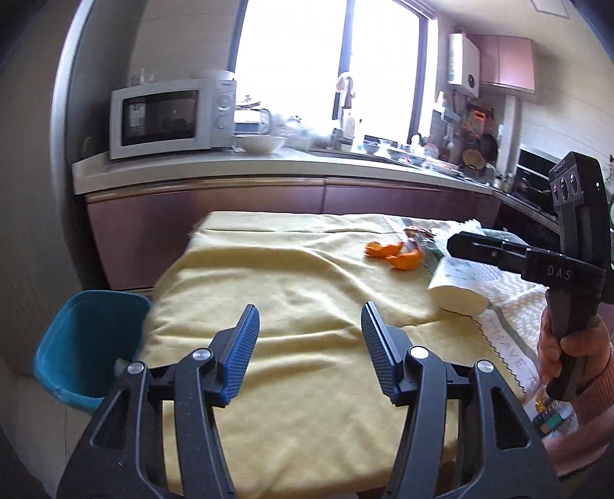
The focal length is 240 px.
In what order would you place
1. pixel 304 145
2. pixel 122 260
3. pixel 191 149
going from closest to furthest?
pixel 122 260 < pixel 191 149 < pixel 304 145

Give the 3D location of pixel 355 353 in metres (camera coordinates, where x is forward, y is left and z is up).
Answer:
(0.195, -0.042, -0.094)

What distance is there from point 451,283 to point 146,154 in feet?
3.020

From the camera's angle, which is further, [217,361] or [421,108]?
[421,108]

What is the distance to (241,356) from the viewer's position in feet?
0.278

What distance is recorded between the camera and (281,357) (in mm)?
183

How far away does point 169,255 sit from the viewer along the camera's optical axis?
59.4cm

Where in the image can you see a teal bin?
(86, 345)

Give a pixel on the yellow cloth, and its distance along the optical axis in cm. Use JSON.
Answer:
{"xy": [291, 299], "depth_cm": 25.2}

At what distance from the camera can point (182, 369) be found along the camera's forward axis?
2.52 inches

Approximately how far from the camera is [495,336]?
0.710 ft

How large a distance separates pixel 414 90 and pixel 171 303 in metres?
2.000

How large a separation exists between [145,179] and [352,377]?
0.604 meters

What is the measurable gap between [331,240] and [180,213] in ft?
1.387

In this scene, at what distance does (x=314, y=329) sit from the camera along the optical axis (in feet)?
0.704

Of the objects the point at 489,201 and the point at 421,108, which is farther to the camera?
the point at 421,108

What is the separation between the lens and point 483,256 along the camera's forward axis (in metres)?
0.138

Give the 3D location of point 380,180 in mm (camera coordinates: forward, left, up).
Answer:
(791, -251, 240)

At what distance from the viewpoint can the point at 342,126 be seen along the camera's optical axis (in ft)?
3.721
